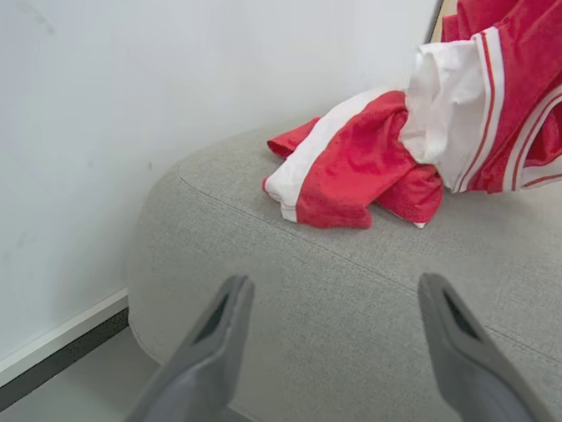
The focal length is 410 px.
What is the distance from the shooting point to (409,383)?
309mm

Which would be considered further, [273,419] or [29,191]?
[29,191]

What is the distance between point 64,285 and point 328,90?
0.683 meters

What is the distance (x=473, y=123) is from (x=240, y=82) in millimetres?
426

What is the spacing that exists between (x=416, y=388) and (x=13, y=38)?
454 mm

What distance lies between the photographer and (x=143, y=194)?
0.588 meters

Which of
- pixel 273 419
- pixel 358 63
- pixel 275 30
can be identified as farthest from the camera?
pixel 358 63

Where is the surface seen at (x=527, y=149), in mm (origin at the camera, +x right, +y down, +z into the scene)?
(214, -54, 339)

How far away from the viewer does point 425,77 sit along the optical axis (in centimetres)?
35.1

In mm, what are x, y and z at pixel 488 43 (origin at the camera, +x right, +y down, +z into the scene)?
(165, -134, 320)

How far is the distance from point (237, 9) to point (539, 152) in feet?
1.497

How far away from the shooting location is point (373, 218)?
1.208 ft

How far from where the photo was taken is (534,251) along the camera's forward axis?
0.352 m

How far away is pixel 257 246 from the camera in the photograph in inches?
14.46

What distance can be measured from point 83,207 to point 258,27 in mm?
378

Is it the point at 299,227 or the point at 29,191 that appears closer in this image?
the point at 299,227

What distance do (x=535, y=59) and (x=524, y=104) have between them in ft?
0.112

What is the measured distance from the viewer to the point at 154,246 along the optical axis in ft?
1.384

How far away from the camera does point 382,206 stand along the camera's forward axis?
37.8 centimetres

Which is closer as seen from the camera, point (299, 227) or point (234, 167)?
point (299, 227)

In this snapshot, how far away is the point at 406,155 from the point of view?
0.372m

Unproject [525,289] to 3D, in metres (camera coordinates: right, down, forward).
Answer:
(0.204, 0.065, 0.314)

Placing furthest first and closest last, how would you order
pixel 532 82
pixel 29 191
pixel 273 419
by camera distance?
pixel 29 191 → pixel 273 419 → pixel 532 82
